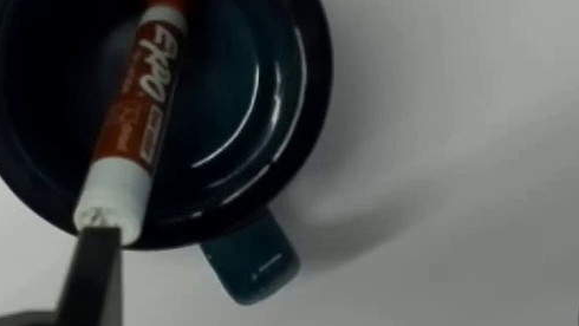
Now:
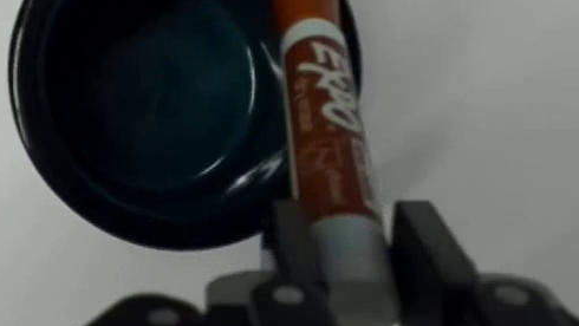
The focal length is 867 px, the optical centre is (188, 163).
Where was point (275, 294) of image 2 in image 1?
on the gripper
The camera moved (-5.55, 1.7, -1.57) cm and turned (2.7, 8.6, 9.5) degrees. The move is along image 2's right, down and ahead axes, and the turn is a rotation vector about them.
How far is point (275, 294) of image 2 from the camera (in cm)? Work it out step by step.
In image 1: it moves with the camera, so can't triangulate
Depth by eye ≈ 12.7 cm
